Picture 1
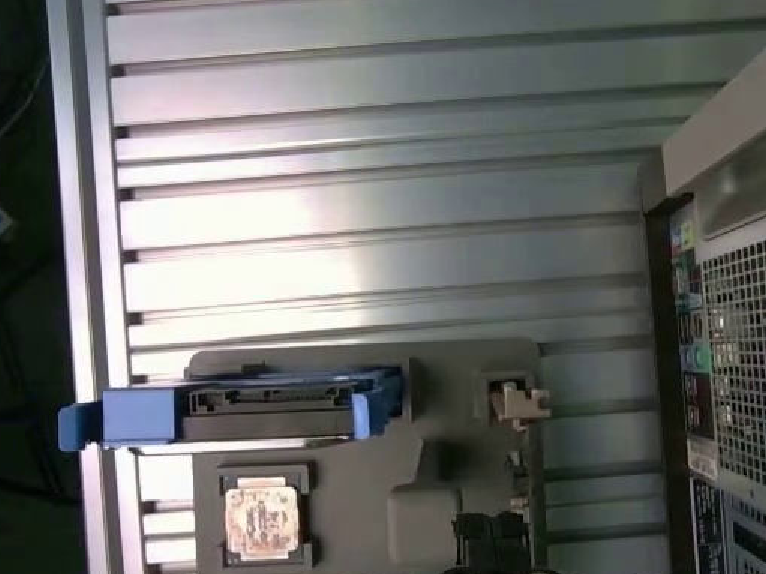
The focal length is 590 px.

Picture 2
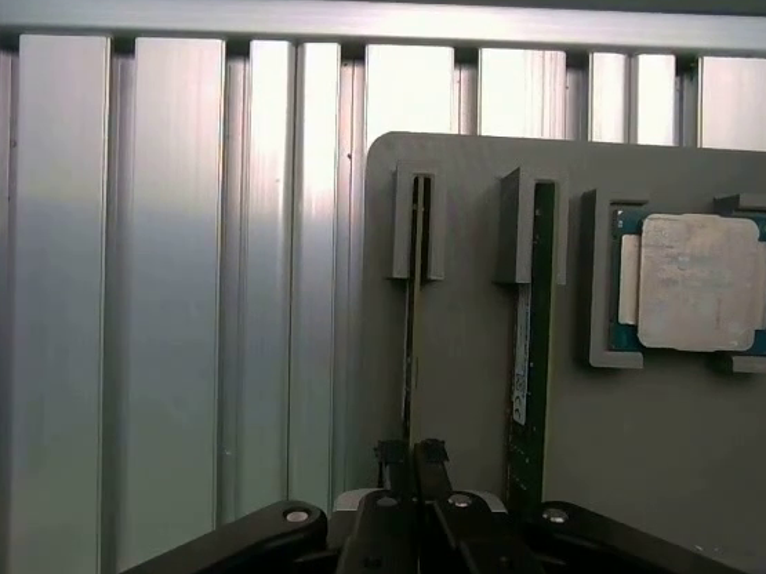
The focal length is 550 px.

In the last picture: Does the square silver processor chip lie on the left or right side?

Right.

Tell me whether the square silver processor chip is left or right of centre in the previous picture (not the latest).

Left.

